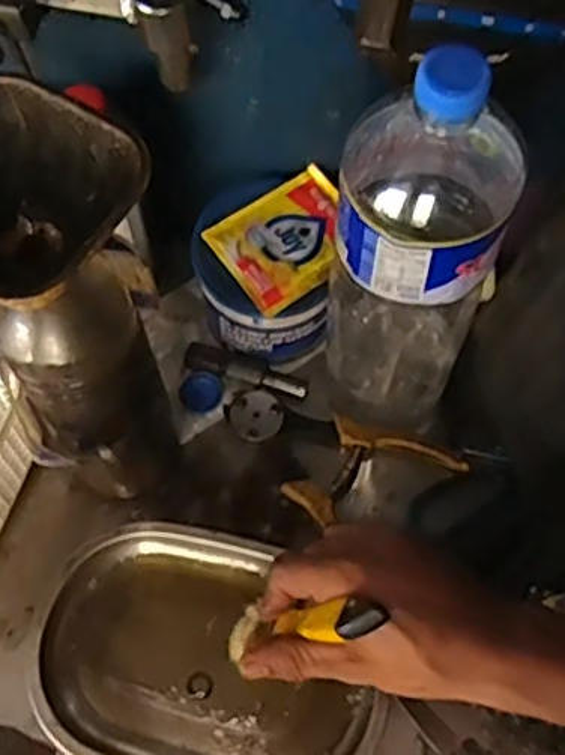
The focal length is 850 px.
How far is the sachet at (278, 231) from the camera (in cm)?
57.8
